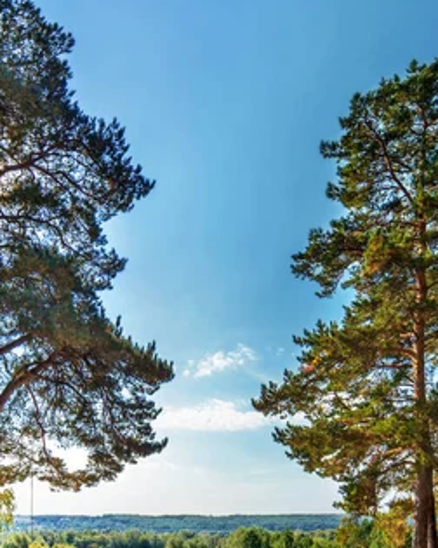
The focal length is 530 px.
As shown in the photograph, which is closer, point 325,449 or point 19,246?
point 19,246

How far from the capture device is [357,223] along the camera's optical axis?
1315cm

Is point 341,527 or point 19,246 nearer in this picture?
point 19,246

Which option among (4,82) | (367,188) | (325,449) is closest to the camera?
(4,82)

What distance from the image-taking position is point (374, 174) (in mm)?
13001

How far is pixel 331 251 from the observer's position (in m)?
12.6

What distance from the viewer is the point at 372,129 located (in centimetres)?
1269

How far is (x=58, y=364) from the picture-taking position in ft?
32.0

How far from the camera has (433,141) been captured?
42.3 ft

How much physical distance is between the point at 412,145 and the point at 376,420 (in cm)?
622

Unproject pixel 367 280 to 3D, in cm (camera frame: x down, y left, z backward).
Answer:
(25, -345, -1276)

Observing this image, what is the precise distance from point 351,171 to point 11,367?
28.2 feet

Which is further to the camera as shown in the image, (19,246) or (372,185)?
(372,185)

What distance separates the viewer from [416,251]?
12.1m

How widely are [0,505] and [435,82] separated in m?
15.3

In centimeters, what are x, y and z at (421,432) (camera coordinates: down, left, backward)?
(312, -395, -1019)

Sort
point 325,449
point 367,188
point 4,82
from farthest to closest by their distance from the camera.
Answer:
point 367,188 > point 325,449 > point 4,82

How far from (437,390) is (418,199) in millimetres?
4105

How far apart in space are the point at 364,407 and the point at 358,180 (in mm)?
5249

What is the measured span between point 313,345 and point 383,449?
107 inches

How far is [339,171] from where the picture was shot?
13.0 meters

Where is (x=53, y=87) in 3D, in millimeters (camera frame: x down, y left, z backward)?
(-3207, 2967, -10037)

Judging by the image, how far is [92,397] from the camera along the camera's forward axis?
10134mm
